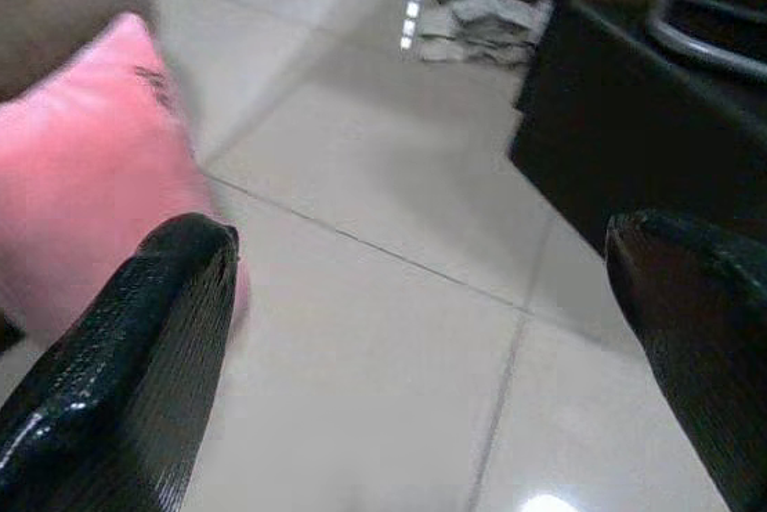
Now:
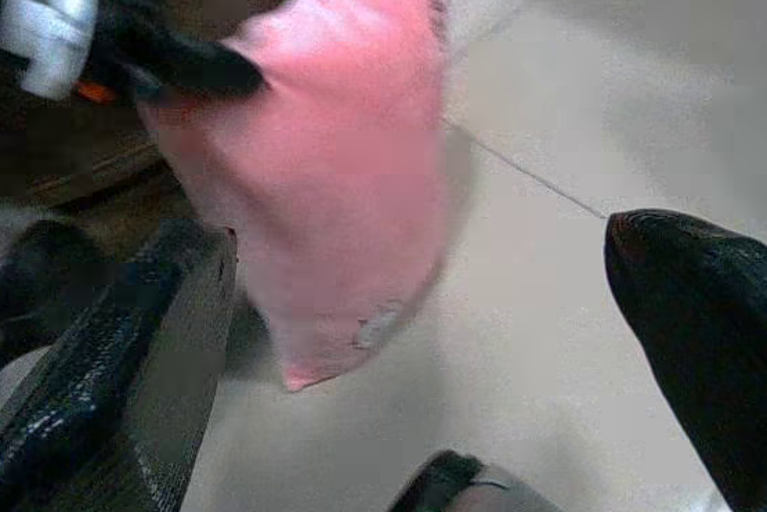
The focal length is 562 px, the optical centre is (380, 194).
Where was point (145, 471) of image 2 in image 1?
on the gripper
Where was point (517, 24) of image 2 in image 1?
[291, 97]
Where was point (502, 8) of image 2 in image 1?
[277, 85]
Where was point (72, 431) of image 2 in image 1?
on the gripper
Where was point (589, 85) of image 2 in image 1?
[356, 143]
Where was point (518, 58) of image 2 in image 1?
[296, 126]
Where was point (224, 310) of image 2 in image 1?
on the gripper
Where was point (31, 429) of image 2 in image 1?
on the gripper
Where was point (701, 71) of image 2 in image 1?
[437, 125]
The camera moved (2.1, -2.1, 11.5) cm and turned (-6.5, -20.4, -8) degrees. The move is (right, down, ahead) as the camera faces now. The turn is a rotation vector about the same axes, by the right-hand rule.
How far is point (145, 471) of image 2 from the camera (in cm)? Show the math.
In image 1: it moves with the camera, so can't triangulate
Depth by eye ≈ 6.5 cm
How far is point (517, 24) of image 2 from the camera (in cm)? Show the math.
In image 1: (291, 97)
Lens distortion: small
Corrected for the turn = (291, 97) rotated by (6.5, 20.4, 8) degrees = (513, 30)
Disparity in y = 30 - 24 = 6 px, too small to triangulate
Depth by eye ≈ 92.3 cm
